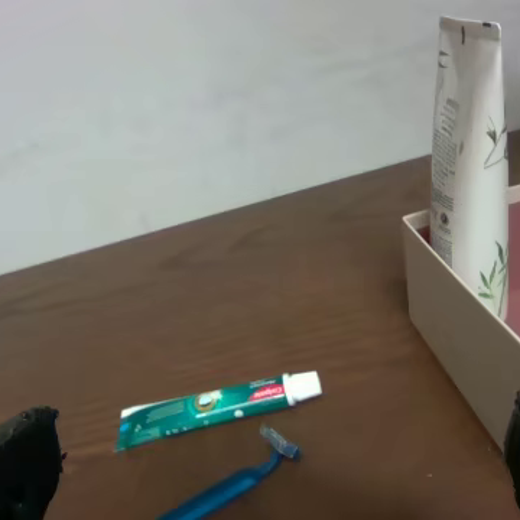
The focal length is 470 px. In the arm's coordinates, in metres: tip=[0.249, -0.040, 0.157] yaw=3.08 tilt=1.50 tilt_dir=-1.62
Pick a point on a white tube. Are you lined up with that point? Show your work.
White tube: pixel (470, 129)
Spot straight below the gripper: below the image
Offset right in the image ≈ 0.101 m
Offset up in the image ≈ 0.172 m
Image right, in the arm's axes = (cos(yaw), sin(yaw)) = (cos(3.08), sin(3.08)) = (-0.998, 0.062)
Image up, in the arm's axes = (-sin(yaw), cos(yaw)) = (-0.062, -0.998)
Move = offset right × image right + offset up × image up = 0.101 × (-0.998, 0.062) + 0.172 × (-0.062, -0.998) = (-0.111, -0.165) m
New position = tip + move = (0.249, -0.040) + (-0.111, -0.165) = (0.138, -0.205) m
Distance to move = √((-0.111)² + (-0.165)²) = 0.199 m
Lined up (within 0.02 m)? 0.199 ≥ 0.02, so no
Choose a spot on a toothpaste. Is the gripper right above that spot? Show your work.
Toothpaste: pixel (152, 421)
Spot straight below the gripper: below the image
Offset right in the image ≈ -0.115 m
Offset up in the image ≈ 0.157 m
Image right, in the arm's axes = (cos(yaw), sin(yaw)) = (cos(3.08), sin(3.08)) = (-0.998, 0.062)
Image up, in the arm's axes = (-sin(yaw), cos(yaw)) = (-0.062, -0.998)
Move = offset right × image right + offset up × image up = -0.115 × (-0.998, 0.062) + 0.157 × (-0.062, -0.998) = (0.105, -0.164) m
New position = tip + move = (0.249, -0.040) + (0.105, -0.164) = (0.354, -0.204) m
Distance to move = √(0.105² + (-0.164)²) = 0.195 m
Lined up (within 0.02 m)? 0.195 ≥ 0.02, so no
